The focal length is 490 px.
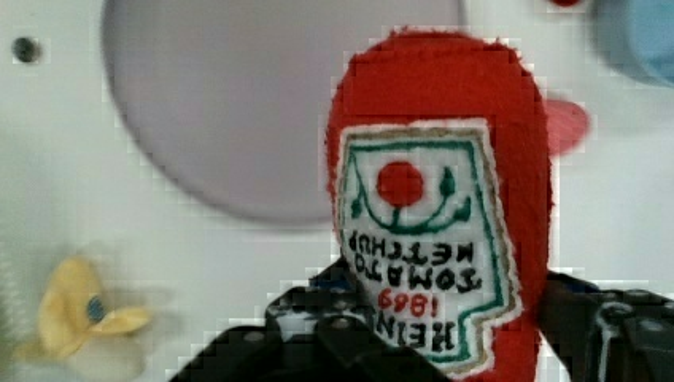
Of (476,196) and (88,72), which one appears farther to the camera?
(88,72)

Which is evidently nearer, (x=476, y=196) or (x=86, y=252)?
(x=476, y=196)

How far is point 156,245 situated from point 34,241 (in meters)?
0.090

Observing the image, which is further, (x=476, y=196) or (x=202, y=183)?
(x=202, y=183)

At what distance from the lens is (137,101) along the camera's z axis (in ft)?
1.137

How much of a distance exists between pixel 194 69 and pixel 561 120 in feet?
0.836

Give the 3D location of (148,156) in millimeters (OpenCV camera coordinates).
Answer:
(-140, -21, 350)

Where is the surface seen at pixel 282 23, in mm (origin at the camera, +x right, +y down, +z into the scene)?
(-44, -114, 344)

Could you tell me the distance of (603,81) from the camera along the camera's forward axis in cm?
33.8

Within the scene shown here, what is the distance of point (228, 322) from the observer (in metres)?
0.337

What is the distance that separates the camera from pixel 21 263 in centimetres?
35.2

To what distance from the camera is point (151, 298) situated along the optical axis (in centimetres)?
34.3

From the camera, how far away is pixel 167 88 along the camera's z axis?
13.58 inches

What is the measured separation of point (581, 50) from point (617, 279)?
0.157 m

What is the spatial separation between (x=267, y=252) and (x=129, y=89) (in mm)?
150

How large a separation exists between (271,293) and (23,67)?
0.239 m

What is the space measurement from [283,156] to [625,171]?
0.232m

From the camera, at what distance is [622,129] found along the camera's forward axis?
33.5 cm

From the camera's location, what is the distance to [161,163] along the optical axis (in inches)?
13.76

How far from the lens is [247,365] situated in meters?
0.093

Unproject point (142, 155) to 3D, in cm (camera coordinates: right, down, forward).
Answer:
(-14.4, -2.2, 35.1)
